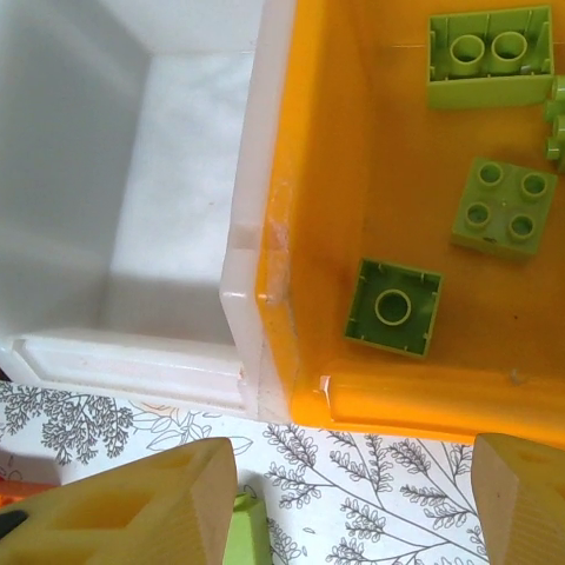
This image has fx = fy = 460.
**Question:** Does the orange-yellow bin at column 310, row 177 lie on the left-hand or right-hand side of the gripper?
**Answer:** left

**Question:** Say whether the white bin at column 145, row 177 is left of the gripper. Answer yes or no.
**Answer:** yes

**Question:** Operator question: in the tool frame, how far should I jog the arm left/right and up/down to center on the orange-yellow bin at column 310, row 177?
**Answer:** 1 centimetre to the left and 4 centimetres up

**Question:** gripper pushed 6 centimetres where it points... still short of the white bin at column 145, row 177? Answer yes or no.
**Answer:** yes

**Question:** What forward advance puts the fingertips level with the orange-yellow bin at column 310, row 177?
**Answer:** 6 centimetres

